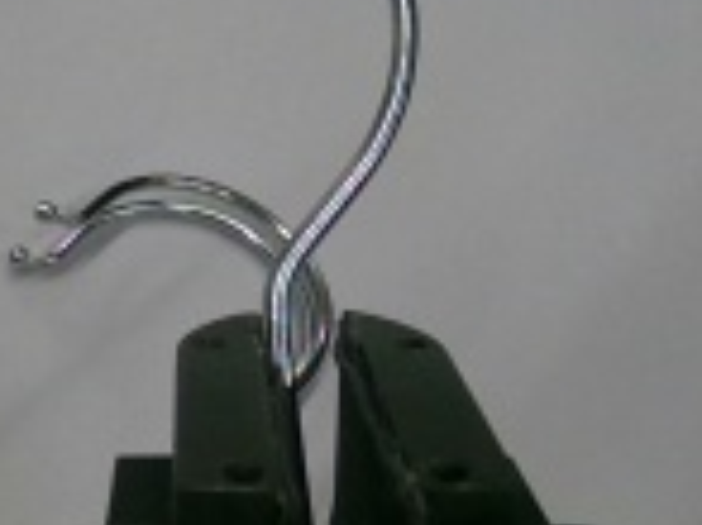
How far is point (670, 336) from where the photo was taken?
207mm

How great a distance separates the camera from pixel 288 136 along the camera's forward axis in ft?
0.673

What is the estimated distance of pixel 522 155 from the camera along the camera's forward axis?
0.222 m

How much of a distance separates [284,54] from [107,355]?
8.1cm

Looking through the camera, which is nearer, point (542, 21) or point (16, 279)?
point (16, 279)

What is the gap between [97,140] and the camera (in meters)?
0.190

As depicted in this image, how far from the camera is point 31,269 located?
170mm

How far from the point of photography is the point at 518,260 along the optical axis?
0.206 metres

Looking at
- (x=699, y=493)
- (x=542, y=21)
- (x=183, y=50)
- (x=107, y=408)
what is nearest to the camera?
(x=107, y=408)

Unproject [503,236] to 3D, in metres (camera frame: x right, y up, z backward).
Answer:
(0.028, 0.005, -0.208)

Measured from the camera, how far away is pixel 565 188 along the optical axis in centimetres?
22.1

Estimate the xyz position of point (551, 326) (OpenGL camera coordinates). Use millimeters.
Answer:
(36, -12, -199)

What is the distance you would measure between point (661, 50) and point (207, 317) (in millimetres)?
137

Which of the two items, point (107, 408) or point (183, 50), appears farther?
point (183, 50)

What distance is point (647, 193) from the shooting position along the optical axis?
22.7cm

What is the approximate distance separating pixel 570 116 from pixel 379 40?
4.4 centimetres

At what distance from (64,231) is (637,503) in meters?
0.109

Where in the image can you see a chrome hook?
[403, 45]
